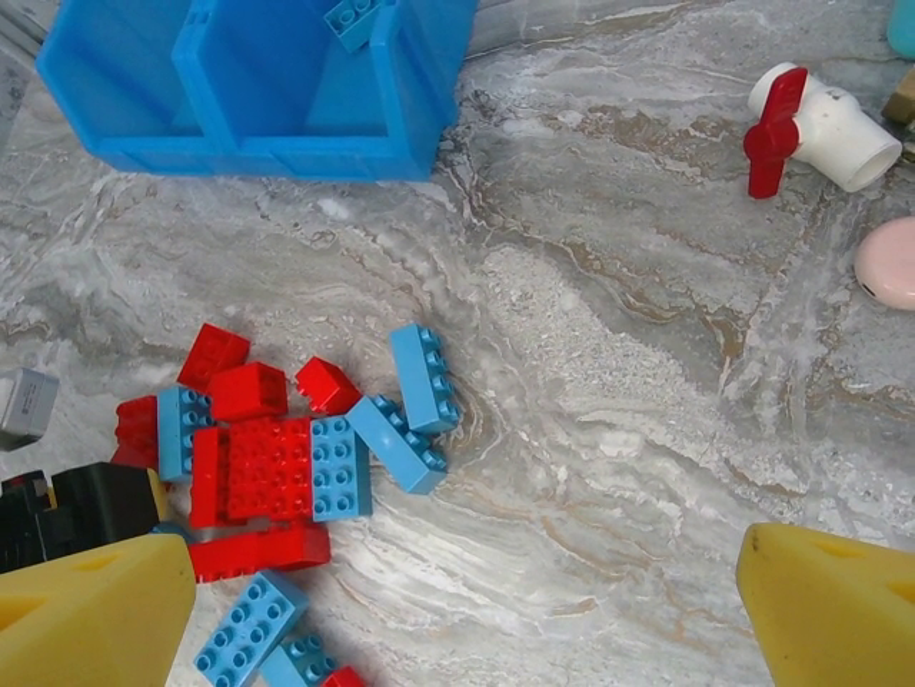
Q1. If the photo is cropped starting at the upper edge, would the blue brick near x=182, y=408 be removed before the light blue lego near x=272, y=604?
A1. yes

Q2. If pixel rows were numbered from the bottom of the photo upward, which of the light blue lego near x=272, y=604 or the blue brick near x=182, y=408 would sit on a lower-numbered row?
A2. the light blue lego

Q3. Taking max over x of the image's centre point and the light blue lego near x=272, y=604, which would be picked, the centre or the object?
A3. the centre

